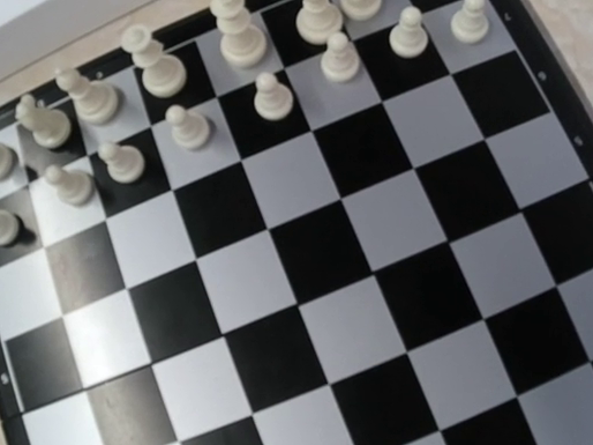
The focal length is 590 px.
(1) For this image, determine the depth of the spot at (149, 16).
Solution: Around 11.1 in
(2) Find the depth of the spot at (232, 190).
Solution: Around 9.4 in
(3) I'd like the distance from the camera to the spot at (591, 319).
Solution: Around 8.2 in
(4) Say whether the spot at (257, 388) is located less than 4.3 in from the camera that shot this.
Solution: Nope
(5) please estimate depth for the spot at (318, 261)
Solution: Around 9.0 in
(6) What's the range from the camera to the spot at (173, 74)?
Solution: Around 9.7 in
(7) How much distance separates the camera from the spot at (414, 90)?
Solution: Around 9.4 in
